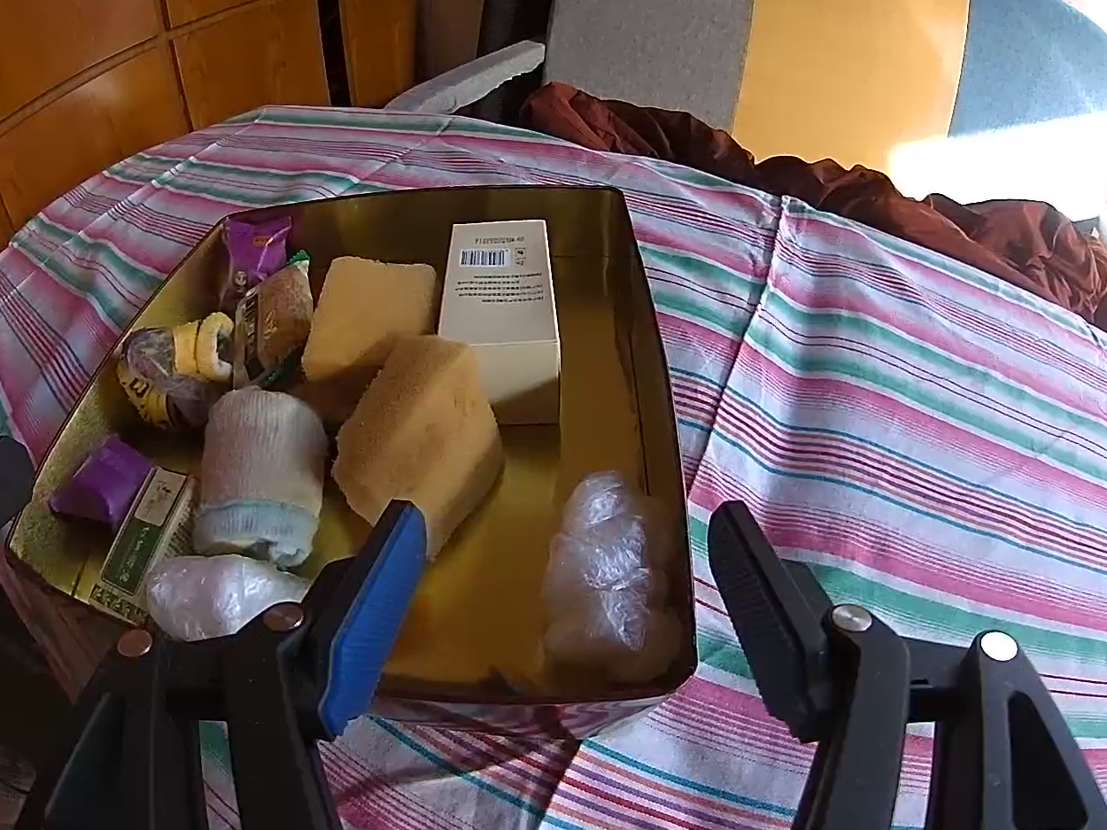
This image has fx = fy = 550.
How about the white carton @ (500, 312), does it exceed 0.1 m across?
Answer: no
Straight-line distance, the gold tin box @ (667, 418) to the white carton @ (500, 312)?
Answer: 8.5 cm
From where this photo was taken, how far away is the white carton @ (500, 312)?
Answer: 23.2 cm
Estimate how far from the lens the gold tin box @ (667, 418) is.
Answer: 19.6 cm
